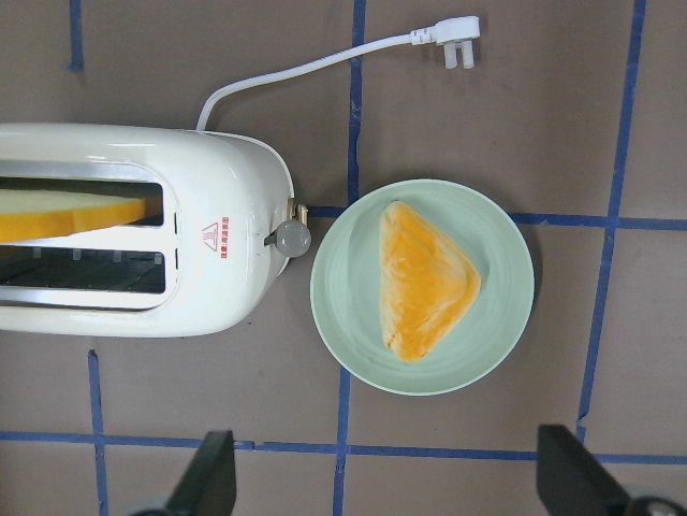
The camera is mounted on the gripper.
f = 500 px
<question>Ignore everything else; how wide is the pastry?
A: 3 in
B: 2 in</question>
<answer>A</answer>
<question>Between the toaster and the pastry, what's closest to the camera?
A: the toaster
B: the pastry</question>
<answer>A</answer>
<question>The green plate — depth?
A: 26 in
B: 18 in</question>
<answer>B</answer>
